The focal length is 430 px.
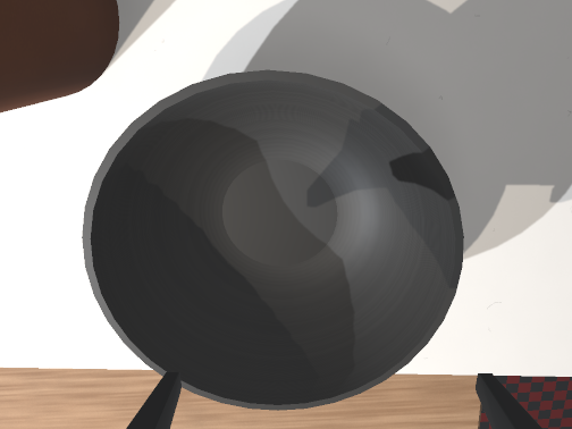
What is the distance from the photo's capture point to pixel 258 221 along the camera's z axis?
0.21 meters

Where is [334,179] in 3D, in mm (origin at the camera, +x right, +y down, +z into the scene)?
(22, -16, 197)

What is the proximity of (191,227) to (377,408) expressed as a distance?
15.4 cm

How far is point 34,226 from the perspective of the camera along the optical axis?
21.6cm

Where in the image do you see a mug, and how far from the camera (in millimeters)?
[19,19], 117 millimeters

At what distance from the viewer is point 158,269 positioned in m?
0.20

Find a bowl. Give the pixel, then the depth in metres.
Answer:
(272,240), 0.210 metres

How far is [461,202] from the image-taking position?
8.02 inches

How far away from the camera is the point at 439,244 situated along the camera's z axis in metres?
0.17

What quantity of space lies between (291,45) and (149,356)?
0.14 m

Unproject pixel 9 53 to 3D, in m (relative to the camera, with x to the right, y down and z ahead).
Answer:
(-0.074, -0.043, 0.118)

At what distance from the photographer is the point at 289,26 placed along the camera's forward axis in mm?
177

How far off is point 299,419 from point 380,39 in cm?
21.4

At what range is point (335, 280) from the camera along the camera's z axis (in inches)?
8.34

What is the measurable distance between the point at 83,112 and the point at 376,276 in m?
0.15

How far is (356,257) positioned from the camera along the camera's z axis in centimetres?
20.7
